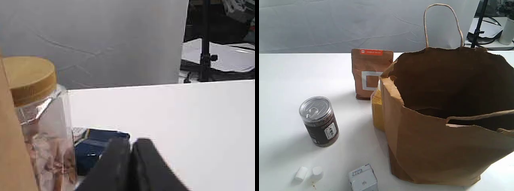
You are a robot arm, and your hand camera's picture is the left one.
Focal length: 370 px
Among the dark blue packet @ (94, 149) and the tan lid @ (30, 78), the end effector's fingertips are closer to the tan lid.
